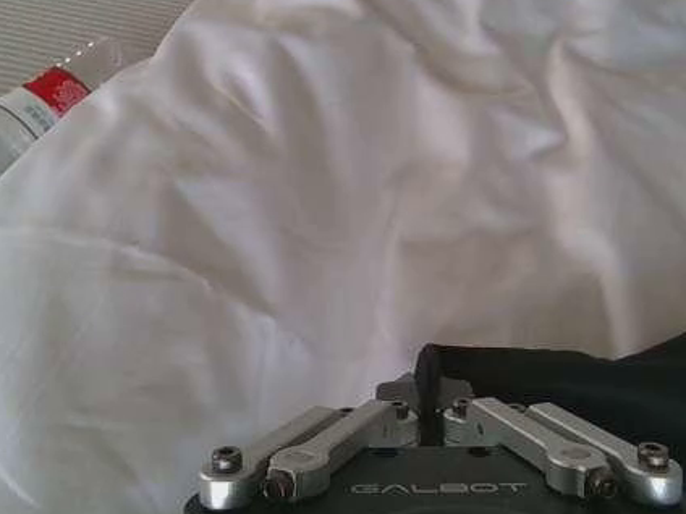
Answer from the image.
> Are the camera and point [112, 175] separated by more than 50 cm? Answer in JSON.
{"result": false}
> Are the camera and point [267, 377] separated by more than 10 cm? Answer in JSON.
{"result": true}
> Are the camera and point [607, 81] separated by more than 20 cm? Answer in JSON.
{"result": true}
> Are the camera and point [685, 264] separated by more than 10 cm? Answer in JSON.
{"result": true}
